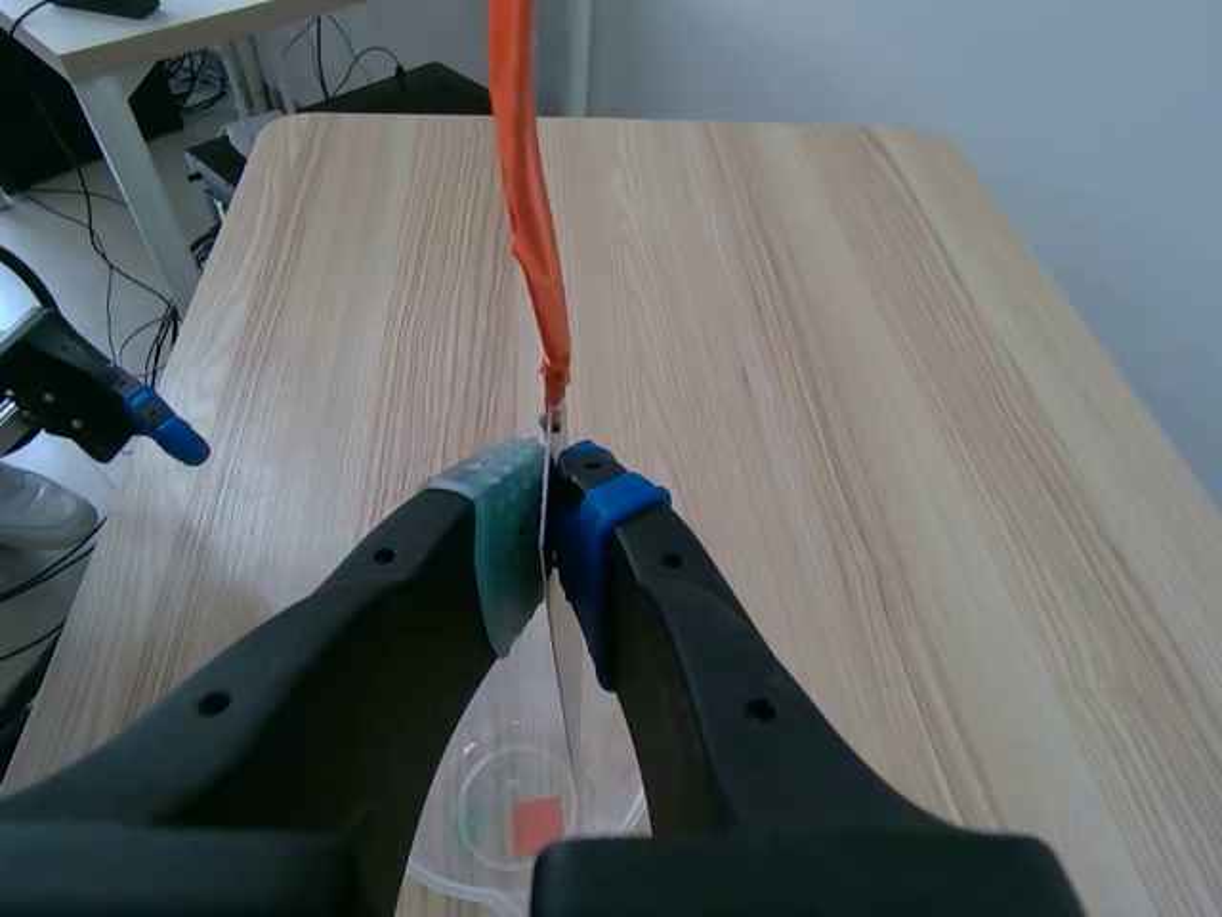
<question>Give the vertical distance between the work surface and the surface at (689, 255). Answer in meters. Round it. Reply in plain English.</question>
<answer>Its height is 0.00 meters.</answer>
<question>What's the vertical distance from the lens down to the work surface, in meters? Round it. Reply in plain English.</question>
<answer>It's 0.32 meters up.</answer>
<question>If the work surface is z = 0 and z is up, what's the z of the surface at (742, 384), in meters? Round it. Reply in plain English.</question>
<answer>It's 0.00 meters up.</answer>
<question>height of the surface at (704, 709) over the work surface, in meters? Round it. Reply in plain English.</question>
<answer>It's 0.26 meters up.</answer>
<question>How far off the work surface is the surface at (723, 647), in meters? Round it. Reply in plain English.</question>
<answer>It's 0.26 meters up.</answer>
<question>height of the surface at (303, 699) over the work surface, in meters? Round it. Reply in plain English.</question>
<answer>Its height is 0.26 meters.</answer>
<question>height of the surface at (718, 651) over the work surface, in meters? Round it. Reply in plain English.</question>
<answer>It's 0.26 meters up.</answer>
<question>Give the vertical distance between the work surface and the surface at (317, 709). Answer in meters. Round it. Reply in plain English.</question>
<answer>Its height is 0.26 meters.</answer>
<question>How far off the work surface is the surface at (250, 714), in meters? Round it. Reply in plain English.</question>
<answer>It's 0.26 meters up.</answer>
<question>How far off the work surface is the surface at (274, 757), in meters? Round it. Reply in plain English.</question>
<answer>Its height is 0.26 meters.</answer>
